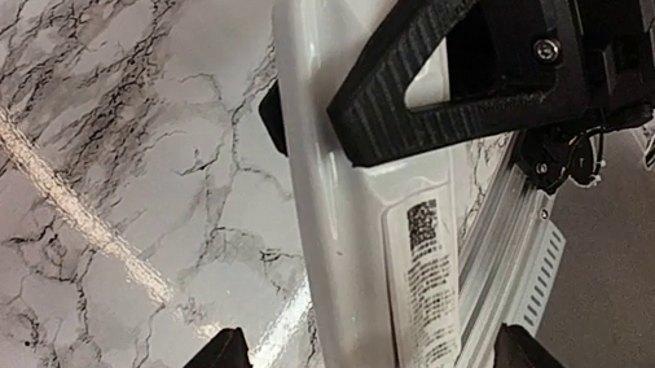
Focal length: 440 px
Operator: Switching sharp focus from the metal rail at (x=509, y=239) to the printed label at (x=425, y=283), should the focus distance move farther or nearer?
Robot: Nearer.
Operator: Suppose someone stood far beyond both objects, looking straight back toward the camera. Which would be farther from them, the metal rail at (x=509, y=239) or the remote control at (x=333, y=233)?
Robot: The remote control.
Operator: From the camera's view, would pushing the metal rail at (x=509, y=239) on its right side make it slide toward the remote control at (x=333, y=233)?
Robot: Yes.
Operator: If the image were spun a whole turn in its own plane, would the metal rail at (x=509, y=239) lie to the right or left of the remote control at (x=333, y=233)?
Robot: Right.
